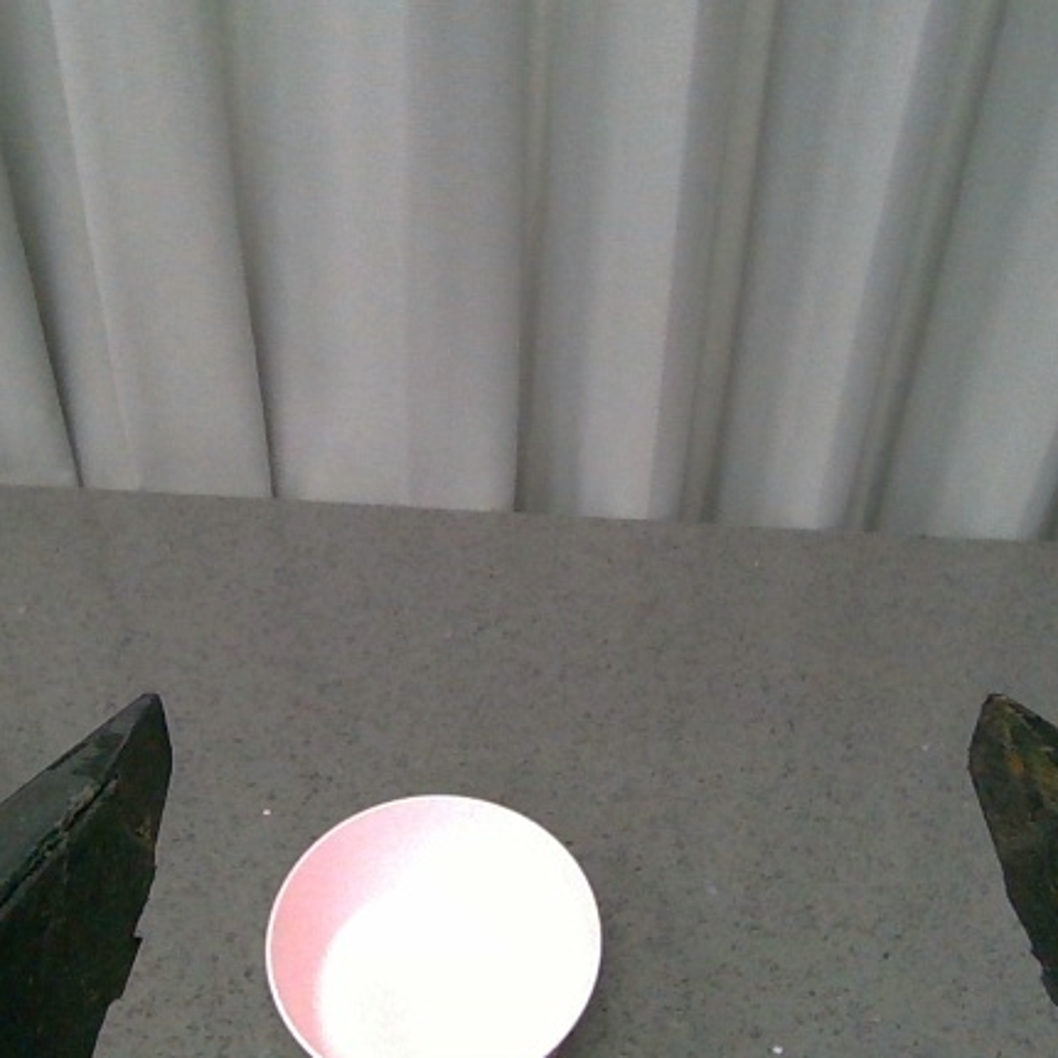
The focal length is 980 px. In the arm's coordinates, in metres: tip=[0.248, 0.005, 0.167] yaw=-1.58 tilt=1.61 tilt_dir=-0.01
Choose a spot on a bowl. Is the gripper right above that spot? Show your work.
Bowl: at (434, 936)
Spot straight below the gripper: below the image
Gap right in the image ~ -0.030 m
Gap up in the image ~ 0.198 m
Image right, in the arm's axes = (cos(yaw), sin(yaw)) = (cos(-1.58), sin(-1.58)) = (-0.009, -1.000)
Image up, in the arm's axes = (-sin(yaw), cos(yaw)) = (1.000, -0.009)
Move = gap right * image right + gap up * image up = -0.030 * (-0.009, -1.000) + 0.198 * (1.000, -0.009) = (0.198, 0.028) m
Target = tip + move = (0.248, 0.005) + (0.198, 0.028) = (0.446, 0.033) m
Distance to move = sqrt(0.198**2 + 0.028**2) = 0.200 m
Lined up (within 0.02 m)? 0.200 >= 0.02, so no
